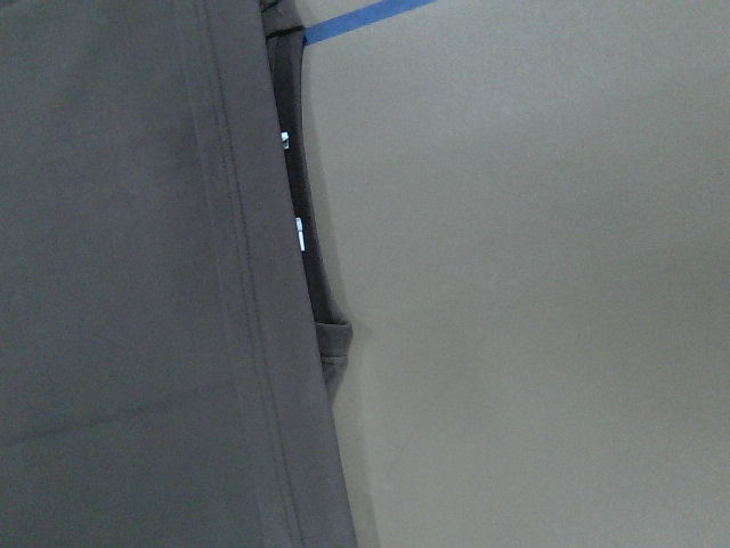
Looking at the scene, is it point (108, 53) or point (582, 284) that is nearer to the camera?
point (582, 284)

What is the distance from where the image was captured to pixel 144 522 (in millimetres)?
317

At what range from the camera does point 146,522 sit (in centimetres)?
31.6

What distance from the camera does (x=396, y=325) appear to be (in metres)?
0.287

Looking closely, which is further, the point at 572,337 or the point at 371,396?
the point at 371,396

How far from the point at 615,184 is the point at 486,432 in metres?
0.142

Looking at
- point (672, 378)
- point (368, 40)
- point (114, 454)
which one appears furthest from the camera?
point (114, 454)

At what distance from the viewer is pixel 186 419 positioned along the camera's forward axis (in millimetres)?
311

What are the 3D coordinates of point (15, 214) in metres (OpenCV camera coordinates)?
(-0.226, -0.037, 0.339)

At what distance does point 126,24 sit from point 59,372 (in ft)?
0.719

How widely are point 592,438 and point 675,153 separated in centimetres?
14.7

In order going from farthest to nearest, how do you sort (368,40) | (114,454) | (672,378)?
(114,454) → (368,40) → (672,378)

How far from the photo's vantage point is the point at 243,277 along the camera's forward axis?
0.302 metres

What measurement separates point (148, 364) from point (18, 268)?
0.111 metres

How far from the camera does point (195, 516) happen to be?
1.013 ft

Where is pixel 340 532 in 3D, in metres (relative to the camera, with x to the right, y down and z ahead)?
(-0.014, 0.143, 0.290)

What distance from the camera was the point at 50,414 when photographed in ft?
1.091

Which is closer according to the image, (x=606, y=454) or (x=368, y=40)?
(x=606, y=454)

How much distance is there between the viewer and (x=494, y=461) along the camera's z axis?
0.276 m

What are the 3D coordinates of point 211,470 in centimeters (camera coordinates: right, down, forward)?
(-9.0, 11.6, 30.7)

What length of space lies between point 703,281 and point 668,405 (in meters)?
0.063

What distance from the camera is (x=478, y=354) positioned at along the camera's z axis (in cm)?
27.8

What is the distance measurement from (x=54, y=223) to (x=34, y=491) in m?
0.172
